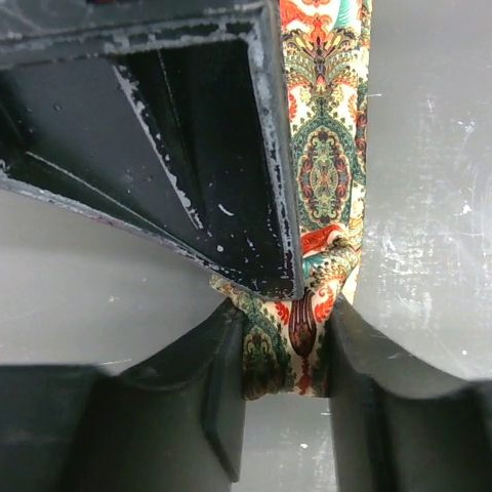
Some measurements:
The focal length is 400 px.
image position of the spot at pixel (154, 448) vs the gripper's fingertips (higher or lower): Lower.
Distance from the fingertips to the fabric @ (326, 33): 4 inches.
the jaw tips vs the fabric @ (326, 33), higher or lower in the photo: Lower.
